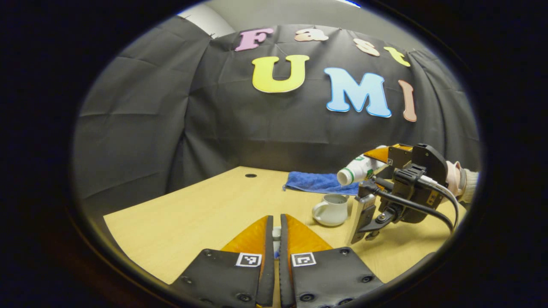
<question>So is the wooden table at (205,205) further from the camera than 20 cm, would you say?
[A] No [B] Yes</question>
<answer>B</answer>
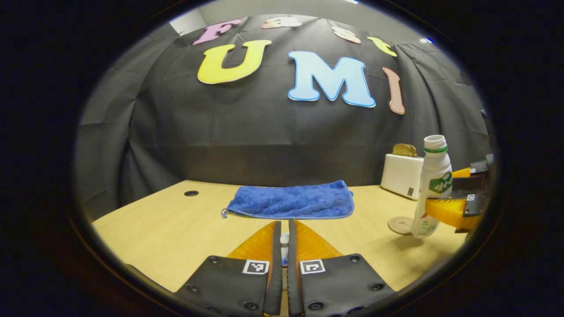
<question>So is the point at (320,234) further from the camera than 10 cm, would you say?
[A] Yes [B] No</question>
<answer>A</answer>
